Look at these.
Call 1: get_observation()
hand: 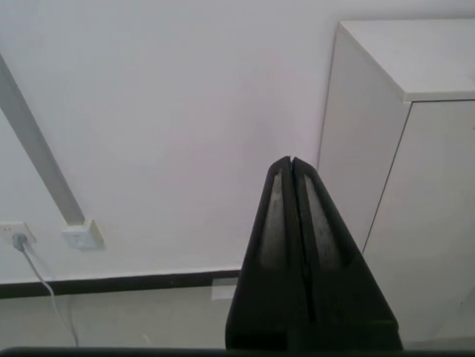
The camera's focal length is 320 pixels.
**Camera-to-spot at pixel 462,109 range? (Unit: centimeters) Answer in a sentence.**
The distance from the camera to the spot at pixel 462,109 is 29.6 cm.

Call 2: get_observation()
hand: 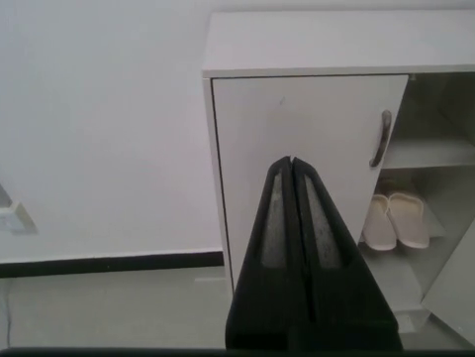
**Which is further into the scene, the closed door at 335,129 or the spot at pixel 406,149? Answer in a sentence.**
In terms of distance to the camera, between the closed door at 335,129 and the spot at pixel 406,149 the larger belongs to the spot at pixel 406,149.

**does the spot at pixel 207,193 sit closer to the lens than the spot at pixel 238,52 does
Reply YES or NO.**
NO

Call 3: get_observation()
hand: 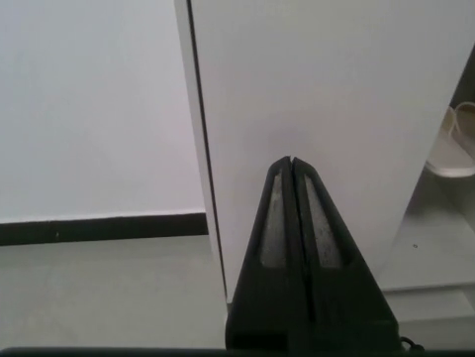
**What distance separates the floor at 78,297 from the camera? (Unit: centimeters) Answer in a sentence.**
The depth at the floor at 78,297 is 68.4 cm.

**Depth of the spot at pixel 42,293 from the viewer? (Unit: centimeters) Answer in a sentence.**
The spot at pixel 42,293 is at a depth of 69.8 cm.

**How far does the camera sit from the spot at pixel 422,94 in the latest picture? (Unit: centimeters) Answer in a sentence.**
The camera is separated from the spot at pixel 422,94 in the latest picture by 27.9 cm.

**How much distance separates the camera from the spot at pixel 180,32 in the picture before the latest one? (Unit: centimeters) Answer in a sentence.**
Relative to the camera, the spot at pixel 180,32 in the picture before the latest one sits at a depth of 60.0 cm.

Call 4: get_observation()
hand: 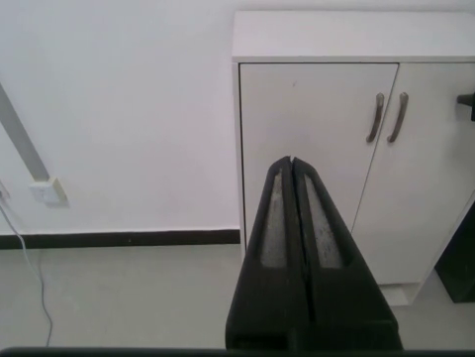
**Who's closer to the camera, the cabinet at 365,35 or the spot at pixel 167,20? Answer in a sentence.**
Of the cabinet at 365,35 and the spot at pixel 167,20, the shallower in depth is the cabinet at 365,35.

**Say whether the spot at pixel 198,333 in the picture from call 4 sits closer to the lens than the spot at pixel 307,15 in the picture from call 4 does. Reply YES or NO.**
NO

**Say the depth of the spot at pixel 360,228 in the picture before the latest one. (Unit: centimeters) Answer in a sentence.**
Relative to the camera, the spot at pixel 360,228 in the picture before the latest one sits at a depth of 39.1 cm.

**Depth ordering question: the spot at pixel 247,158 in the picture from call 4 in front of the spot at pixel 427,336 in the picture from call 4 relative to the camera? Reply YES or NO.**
YES

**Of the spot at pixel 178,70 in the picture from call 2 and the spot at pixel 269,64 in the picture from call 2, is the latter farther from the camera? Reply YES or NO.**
NO

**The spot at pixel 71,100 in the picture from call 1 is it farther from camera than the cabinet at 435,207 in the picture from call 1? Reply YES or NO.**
YES

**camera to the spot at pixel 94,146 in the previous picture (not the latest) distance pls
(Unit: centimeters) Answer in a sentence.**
The spot at pixel 94,146 in the previous picture (not the latest) sits 63.1 cm from the camera.

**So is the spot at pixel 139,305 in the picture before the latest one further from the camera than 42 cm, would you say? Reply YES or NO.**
YES

